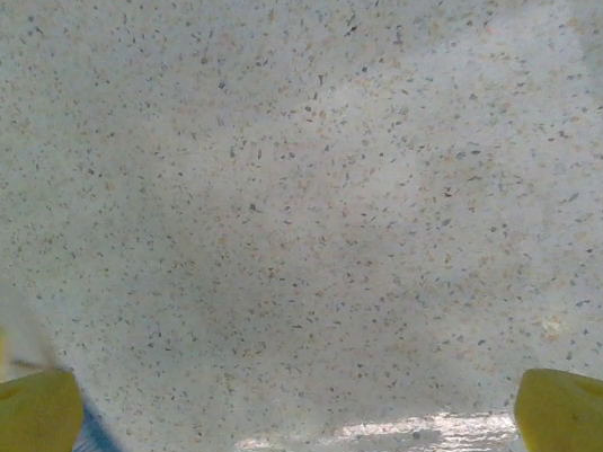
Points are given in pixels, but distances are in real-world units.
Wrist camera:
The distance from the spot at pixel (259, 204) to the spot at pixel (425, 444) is 5.8 inches.
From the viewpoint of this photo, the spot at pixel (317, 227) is 9.0 inches away.
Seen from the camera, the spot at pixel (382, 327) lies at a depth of 8.7 inches.
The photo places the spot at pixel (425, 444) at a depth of 8.7 inches.
